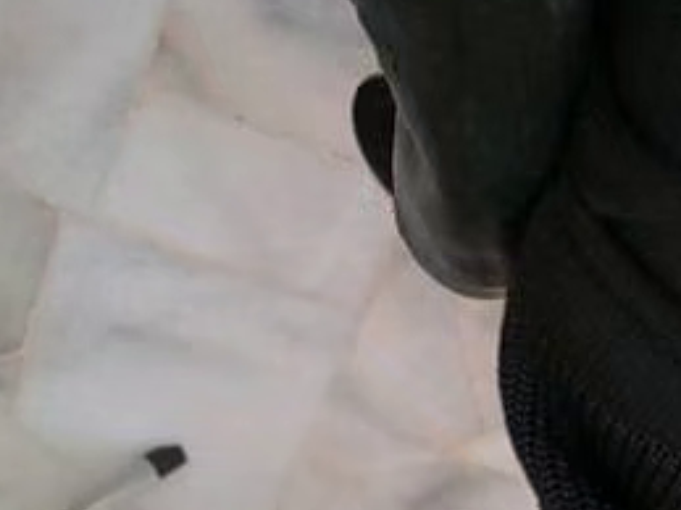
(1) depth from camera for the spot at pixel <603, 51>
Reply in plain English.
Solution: In camera coordinates, the spot at pixel <603, 51> has a depth of 0.064m.
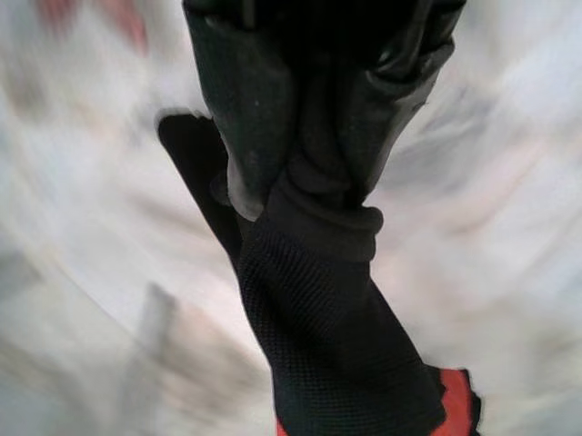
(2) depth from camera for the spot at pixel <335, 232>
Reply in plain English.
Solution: In camera coordinates, the spot at pixel <335, 232> has a depth of 0.069m.
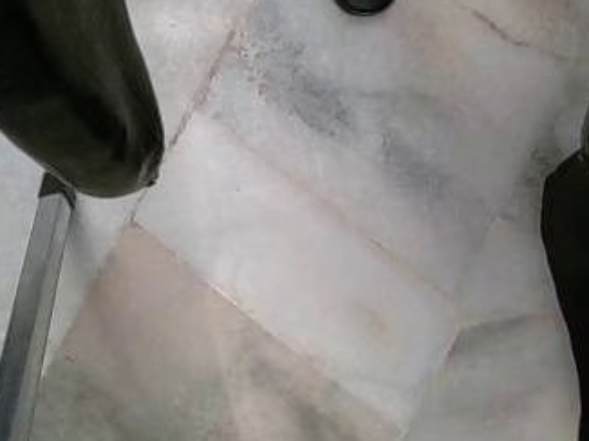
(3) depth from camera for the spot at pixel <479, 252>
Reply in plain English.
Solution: In camera coordinates, the spot at pixel <479, 252> has a depth of 0.636m.
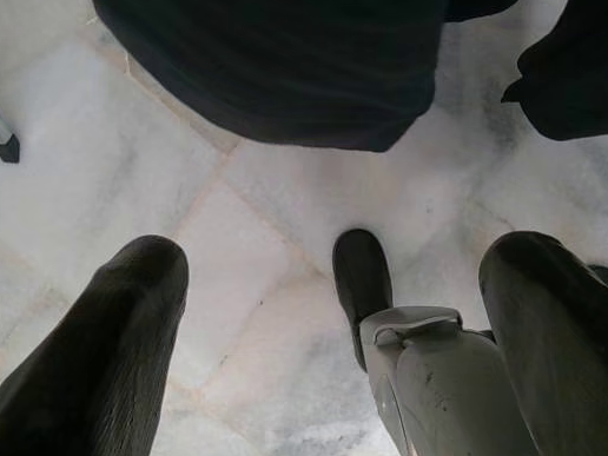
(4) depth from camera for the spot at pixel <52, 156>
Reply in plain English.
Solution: In camera coordinates, the spot at pixel <52, 156> has a depth of 0.610m.
